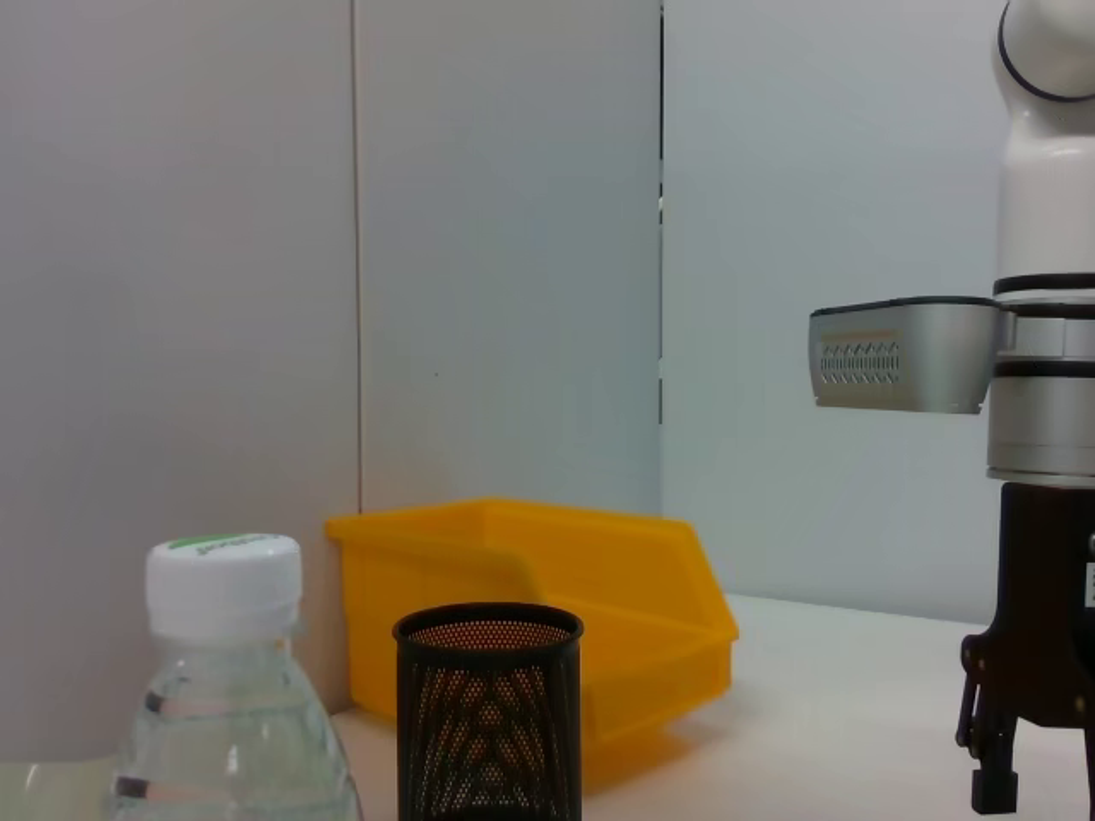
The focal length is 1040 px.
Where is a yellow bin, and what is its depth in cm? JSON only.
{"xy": [565, 582], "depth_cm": 68.3}
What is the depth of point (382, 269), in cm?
68.9
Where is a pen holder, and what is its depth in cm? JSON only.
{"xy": [488, 708], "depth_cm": 42.0}
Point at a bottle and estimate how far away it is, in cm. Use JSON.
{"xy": [224, 702], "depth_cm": 21.9}
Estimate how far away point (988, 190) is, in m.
0.856
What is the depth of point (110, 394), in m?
0.529
